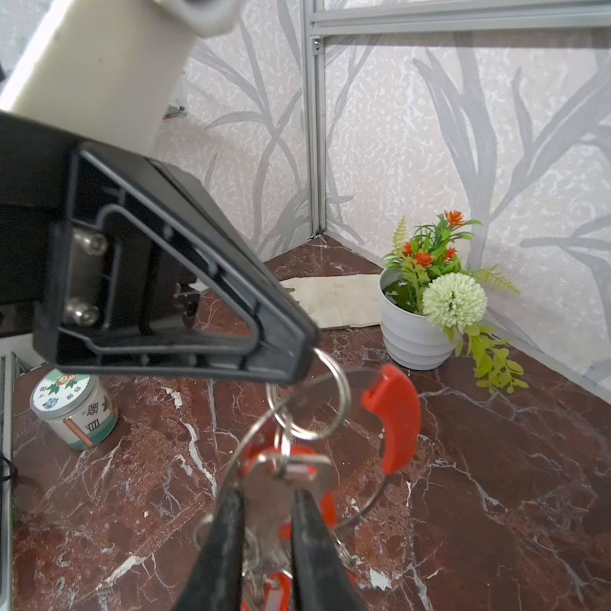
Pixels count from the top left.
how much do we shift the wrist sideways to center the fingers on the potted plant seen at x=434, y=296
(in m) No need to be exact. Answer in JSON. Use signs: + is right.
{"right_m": 0.20}

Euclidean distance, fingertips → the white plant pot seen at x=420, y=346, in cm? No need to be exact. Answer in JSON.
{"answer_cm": 43}

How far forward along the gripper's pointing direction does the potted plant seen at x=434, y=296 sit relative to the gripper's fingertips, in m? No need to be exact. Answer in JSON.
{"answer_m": 0.29}

